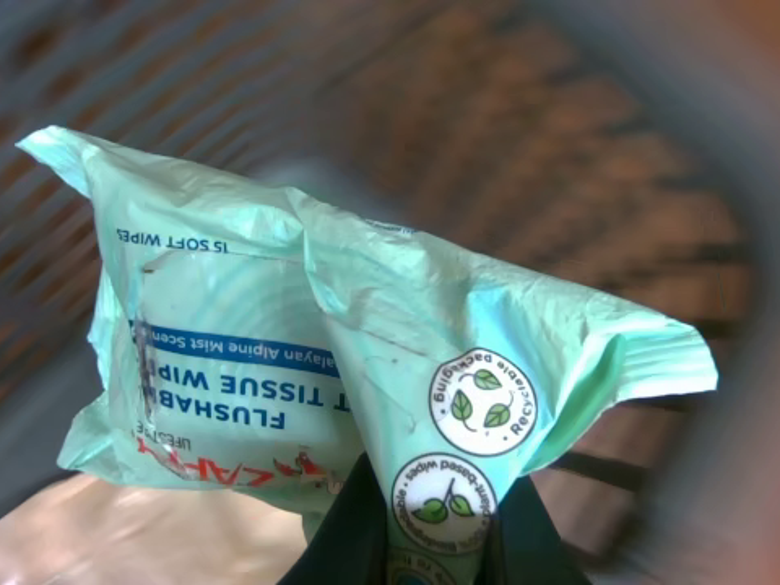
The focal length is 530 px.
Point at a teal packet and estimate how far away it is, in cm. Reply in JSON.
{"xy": [312, 338], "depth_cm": 9.6}
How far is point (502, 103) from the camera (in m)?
0.52
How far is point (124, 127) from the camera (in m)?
0.26
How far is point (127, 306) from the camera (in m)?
0.10
